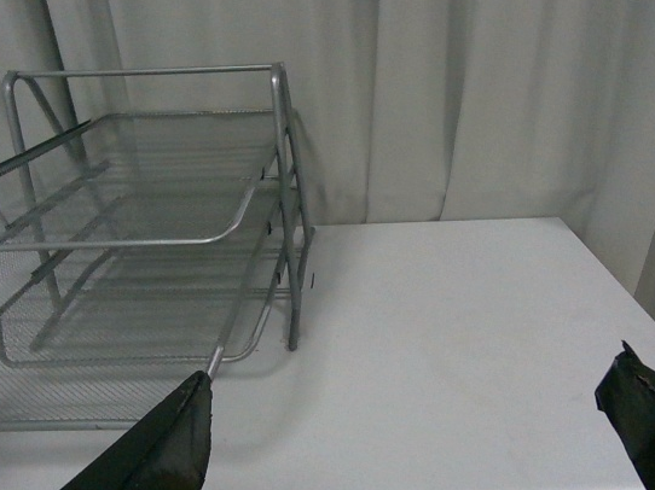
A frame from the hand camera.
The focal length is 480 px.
What's the additional depth of the point at x=427, y=101 compared with the point at x=203, y=238 (centimetres)? Round it.
Answer:
Looks like 25 centimeters.
Tell me the distance from the viewpoint to the point at x=295, y=482. Measure in centimetres. Round it.
Answer:
Depth: 37 centimeters.
How far back from the lens is the point at x=603, y=251 (centimetres)? Round it.
Answer:
Depth: 69 centimeters.
what is distance of the point at x=620, y=146 to the camera
Measure in centimetres. Round it.
Answer:
The camera is 64 centimeters from the point at x=620, y=146.
Say how far the point at x=620, y=146 is from the point at x=295, y=482. Measure in centimetres. Round it.
Answer:
60 centimeters
